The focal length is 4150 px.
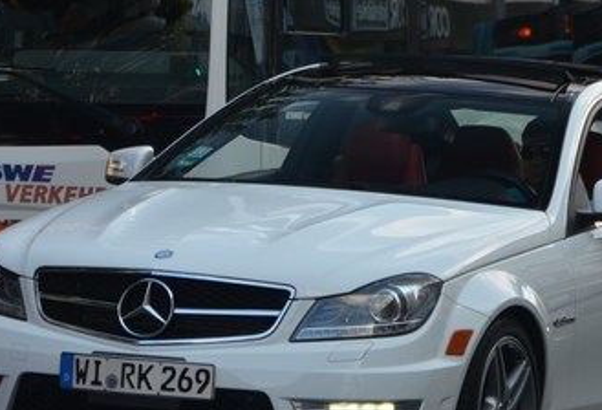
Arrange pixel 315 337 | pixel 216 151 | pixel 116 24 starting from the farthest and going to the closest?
pixel 116 24 → pixel 216 151 → pixel 315 337

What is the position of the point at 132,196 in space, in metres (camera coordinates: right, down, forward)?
(-0.58, -0.03, 14.40)

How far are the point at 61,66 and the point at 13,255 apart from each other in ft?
21.2

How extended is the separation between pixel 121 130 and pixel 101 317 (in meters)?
6.82

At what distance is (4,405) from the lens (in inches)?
525

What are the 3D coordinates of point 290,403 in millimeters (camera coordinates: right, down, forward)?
(-34, 612, 12778)

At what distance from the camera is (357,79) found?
15.5 metres

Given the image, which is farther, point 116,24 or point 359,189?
point 116,24

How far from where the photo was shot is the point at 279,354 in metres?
12.8

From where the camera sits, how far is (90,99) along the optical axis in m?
20.0

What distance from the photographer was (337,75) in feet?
51.5

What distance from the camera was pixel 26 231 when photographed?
13875 mm

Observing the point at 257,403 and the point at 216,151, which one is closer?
the point at 257,403

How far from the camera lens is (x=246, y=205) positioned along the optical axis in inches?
551

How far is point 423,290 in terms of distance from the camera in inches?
508

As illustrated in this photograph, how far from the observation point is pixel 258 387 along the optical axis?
12.8 metres

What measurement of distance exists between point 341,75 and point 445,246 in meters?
2.49

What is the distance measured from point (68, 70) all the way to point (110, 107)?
0.27 meters

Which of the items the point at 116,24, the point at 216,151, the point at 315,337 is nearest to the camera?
the point at 315,337

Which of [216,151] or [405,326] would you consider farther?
[216,151]

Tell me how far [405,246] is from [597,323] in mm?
1372

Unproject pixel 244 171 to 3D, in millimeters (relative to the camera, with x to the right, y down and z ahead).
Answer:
(-203, -121, 14852)

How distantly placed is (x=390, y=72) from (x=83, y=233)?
2286mm
